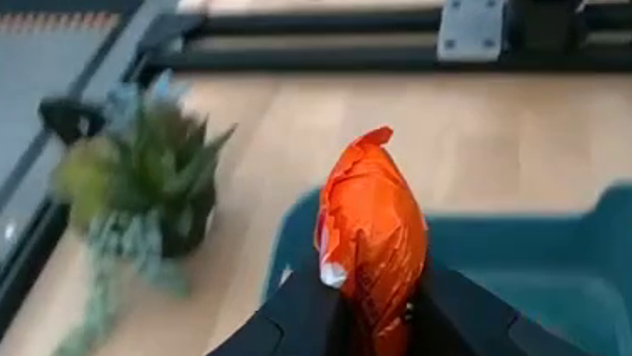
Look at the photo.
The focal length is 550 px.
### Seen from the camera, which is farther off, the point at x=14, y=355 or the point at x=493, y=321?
Looks like the point at x=14, y=355.

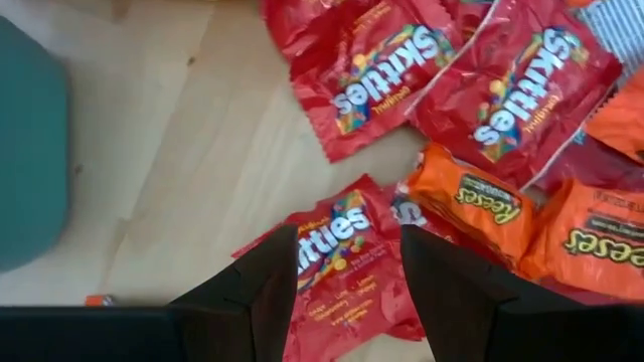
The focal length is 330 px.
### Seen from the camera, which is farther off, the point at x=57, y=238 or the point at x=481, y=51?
Looks like the point at x=57, y=238.

